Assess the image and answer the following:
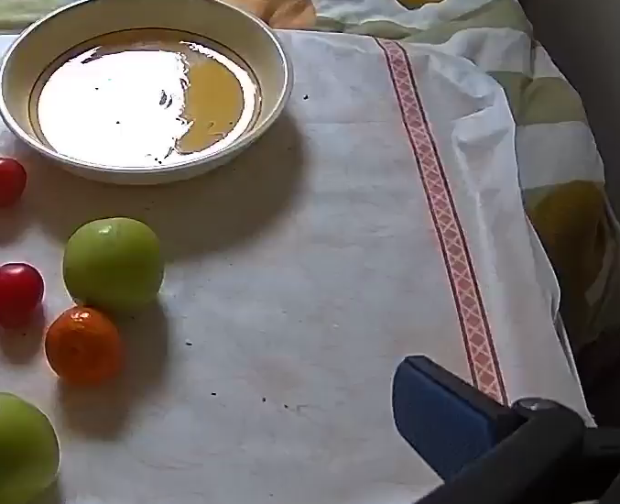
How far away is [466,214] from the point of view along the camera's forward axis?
0.44 metres

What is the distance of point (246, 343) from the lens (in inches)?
14.29

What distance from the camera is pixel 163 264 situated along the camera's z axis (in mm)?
350

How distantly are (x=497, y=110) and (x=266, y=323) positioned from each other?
0.758 feet

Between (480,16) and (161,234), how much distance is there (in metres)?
0.61

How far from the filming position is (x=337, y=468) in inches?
12.86

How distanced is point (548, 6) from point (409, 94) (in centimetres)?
85.3

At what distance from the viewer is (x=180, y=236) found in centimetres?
39.9

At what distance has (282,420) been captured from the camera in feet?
1.11

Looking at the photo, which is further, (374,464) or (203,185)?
(203,185)

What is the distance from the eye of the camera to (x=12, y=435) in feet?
0.87

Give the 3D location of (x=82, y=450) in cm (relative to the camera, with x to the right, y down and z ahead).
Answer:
(-10.7, 9.9, 31.2)

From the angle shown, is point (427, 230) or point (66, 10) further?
point (66, 10)

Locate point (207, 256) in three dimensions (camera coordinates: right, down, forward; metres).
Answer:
(-0.059, 0.002, 0.394)

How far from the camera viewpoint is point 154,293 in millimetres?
347

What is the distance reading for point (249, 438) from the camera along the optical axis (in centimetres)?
33.0

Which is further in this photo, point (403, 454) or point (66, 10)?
point (66, 10)

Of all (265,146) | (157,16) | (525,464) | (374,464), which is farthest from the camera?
(157,16)

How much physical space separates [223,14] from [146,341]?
0.27 meters

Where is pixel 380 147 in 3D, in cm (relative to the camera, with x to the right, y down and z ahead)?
(5.0, -7.1, 46.8)

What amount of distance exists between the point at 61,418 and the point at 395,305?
7.58 inches

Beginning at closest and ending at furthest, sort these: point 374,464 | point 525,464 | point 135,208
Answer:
1. point 525,464
2. point 374,464
3. point 135,208

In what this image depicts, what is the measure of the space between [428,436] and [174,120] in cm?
36.5
